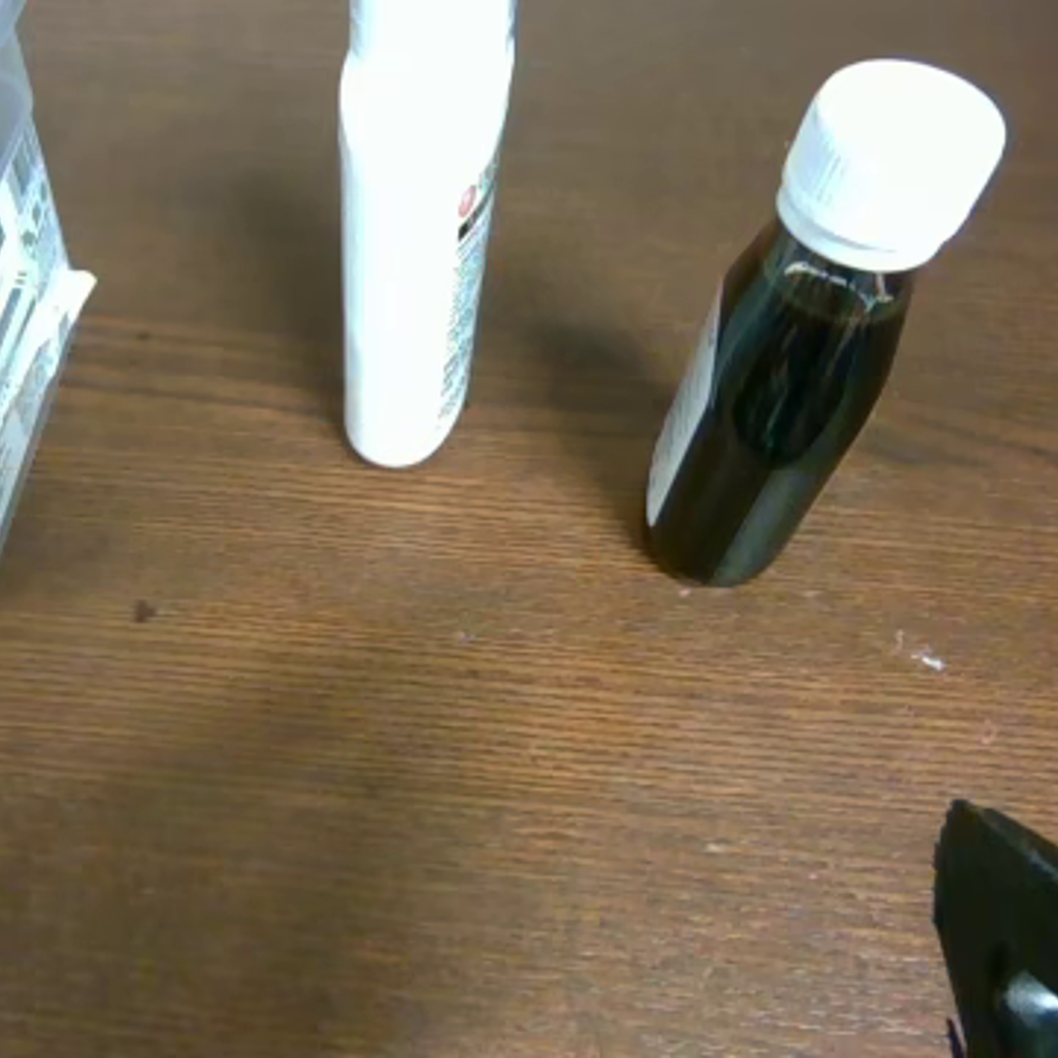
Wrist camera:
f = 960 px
less depth (the white cap at pixel [897, 148] vs the white bottle at pixel [433, 171]):
the white cap
breadth of the white cap at pixel [897, 148]:
0.030 m
true distance the white bottle at pixel [433, 171] to the white cap at pixel [897, 148]:
0.077 m
